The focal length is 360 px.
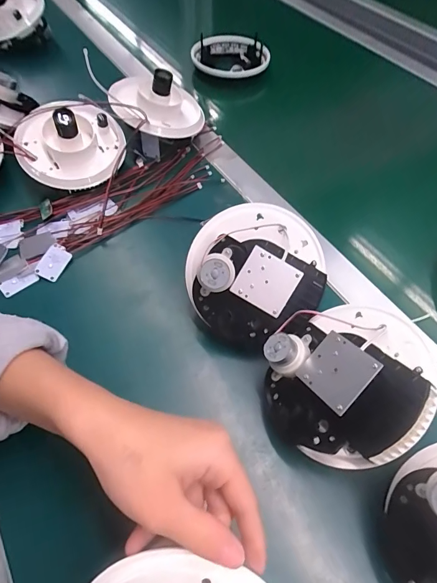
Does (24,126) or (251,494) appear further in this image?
(24,126)

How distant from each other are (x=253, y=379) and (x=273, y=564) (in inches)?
5.30

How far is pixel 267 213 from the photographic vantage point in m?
0.331

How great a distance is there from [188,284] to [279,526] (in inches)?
8.12

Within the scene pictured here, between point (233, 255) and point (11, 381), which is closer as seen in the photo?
point (11, 381)

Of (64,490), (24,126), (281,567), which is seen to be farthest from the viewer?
(24,126)

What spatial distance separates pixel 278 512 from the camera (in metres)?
0.272

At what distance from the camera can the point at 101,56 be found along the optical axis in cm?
63.4

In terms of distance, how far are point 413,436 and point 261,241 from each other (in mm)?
186

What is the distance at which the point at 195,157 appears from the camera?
1.611ft

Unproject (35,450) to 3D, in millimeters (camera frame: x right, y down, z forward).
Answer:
(-143, 124, 284)

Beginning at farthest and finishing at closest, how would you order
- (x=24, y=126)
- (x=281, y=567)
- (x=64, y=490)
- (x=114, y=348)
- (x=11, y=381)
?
(x=24, y=126), (x=114, y=348), (x=64, y=490), (x=281, y=567), (x=11, y=381)

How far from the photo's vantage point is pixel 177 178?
465 mm

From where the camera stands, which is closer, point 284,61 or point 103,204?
point 103,204

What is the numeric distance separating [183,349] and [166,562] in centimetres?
18.3

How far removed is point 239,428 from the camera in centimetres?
31.0

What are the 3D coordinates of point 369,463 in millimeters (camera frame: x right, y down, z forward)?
(103, 117, 247)

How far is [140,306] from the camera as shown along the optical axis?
377mm

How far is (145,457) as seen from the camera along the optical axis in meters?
0.185

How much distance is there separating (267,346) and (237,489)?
114mm

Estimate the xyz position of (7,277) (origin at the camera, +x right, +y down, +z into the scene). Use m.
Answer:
(-0.222, -0.015, 0.382)

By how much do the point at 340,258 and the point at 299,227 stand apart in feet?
0.178

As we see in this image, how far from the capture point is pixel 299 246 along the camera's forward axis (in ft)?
1.084
